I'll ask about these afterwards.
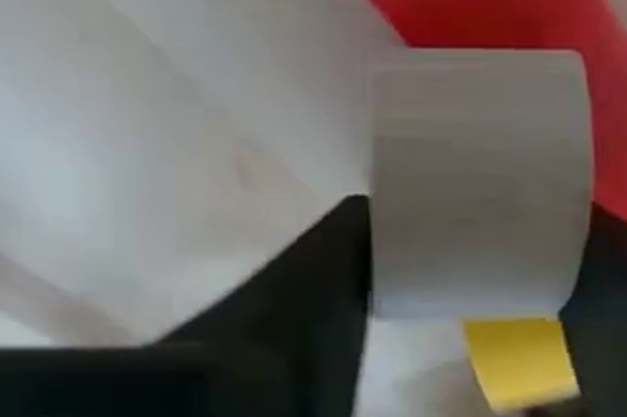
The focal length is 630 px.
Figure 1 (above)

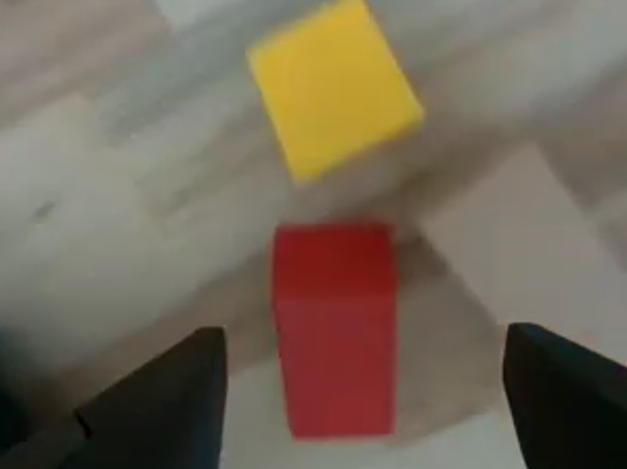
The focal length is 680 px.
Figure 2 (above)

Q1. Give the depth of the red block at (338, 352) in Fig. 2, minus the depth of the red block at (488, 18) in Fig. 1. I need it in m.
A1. 0.063 m.

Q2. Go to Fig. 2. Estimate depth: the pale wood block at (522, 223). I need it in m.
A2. 0.179 m.

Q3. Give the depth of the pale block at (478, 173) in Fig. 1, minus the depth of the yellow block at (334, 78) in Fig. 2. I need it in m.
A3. -0.064 m.

